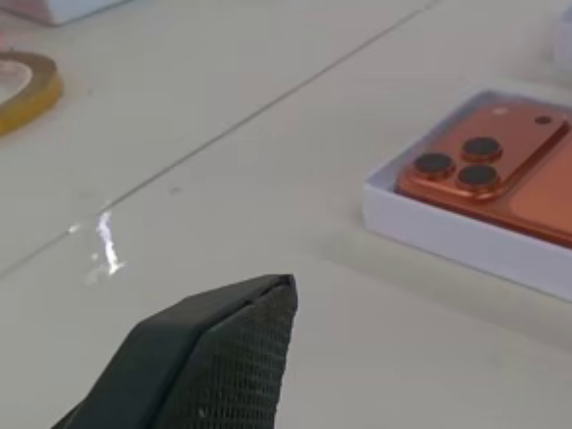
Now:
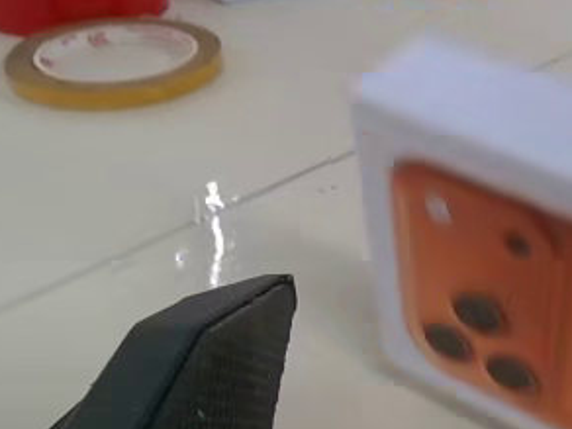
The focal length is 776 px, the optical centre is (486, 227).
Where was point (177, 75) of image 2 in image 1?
[14, 105]
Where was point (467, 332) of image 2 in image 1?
moved
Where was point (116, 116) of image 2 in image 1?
out of view
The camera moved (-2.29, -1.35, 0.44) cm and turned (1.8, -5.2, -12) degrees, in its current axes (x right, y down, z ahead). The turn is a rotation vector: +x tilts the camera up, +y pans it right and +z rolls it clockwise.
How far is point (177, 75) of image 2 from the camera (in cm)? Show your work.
In image 1: (14, 105)
Lens distortion: too large to triangulate
Depth ≈ 38.9 cm
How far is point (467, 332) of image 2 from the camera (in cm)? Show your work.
In image 1: it moved, so can't triangulate
Depth ≈ 20.2 cm
